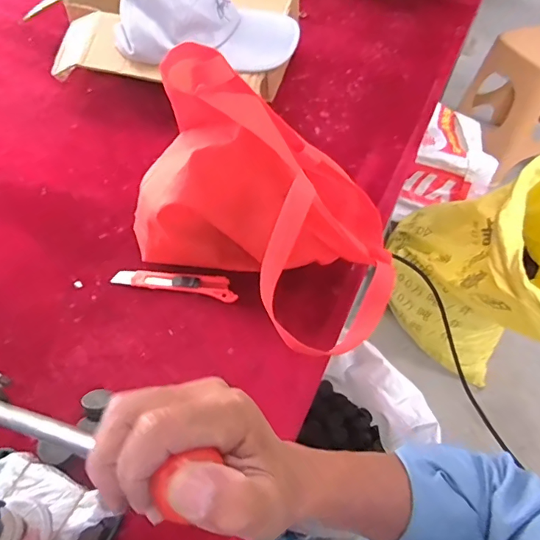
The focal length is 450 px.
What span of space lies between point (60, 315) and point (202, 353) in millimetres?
182

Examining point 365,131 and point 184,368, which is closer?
point 184,368

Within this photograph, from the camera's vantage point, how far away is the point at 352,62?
2.987 feet

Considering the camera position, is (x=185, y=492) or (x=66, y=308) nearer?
(x=185, y=492)

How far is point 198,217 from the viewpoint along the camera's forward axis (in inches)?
20.70

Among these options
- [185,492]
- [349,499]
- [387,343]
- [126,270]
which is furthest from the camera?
[387,343]

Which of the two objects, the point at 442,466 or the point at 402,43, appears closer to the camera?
the point at 442,466

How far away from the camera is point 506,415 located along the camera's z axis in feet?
4.142

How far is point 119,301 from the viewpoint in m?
0.568

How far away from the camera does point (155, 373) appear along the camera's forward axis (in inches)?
20.44

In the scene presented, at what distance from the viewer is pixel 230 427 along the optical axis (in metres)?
0.217

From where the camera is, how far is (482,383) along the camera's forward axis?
128.2 cm

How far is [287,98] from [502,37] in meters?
1.157

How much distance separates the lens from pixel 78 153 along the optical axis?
0.725 m

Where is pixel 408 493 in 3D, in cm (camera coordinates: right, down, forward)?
(9.9, 15.9, 32.1)

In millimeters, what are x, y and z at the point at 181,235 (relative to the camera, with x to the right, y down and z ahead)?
(-107, -42, 545)

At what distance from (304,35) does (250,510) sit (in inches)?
38.47

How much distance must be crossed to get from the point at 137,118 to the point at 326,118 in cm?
33.2

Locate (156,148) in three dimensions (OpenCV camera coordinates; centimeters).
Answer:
(-18.4, -19.6, 73.1)

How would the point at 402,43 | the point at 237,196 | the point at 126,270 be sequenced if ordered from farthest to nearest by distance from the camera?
the point at 402,43 > the point at 126,270 > the point at 237,196

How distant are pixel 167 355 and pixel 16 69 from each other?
0.660 metres

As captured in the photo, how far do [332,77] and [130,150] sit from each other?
41.8 cm

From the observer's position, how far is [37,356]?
0.518 m
